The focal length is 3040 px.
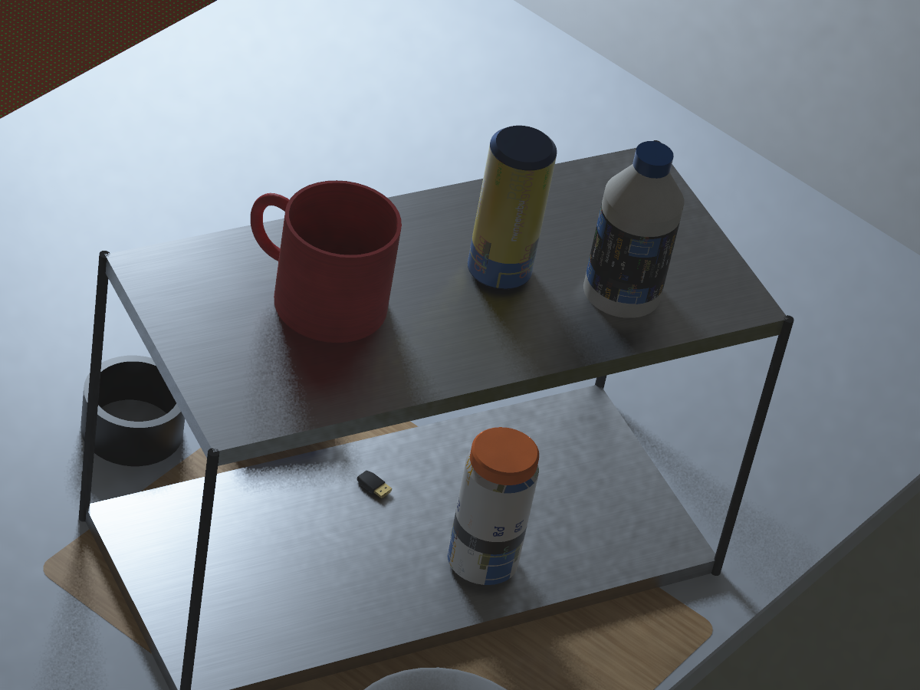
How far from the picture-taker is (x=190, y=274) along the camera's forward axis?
2.41m

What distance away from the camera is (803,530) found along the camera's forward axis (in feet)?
8.96

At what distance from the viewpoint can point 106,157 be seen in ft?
9.75

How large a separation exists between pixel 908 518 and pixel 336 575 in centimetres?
85.7

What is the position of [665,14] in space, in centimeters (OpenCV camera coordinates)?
(21.0, -33.9, 311.6)

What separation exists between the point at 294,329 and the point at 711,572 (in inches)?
19.91

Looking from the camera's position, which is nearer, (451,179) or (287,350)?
(287,350)

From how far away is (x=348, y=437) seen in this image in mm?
2735

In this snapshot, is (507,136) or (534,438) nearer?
(507,136)

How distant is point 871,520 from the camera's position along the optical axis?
275.7cm

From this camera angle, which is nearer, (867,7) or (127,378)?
(127,378)

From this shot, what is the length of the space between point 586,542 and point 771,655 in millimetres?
866

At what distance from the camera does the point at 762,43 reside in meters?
3.04

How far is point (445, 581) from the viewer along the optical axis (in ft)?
8.53

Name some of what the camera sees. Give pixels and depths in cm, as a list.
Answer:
- mug (332, 258): 231.6 cm
- plug (373, 484): 266.4 cm

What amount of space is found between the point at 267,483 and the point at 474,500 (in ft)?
0.71

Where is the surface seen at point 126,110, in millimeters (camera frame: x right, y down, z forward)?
(-332, -233, 3028)

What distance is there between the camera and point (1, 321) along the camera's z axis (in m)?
2.78
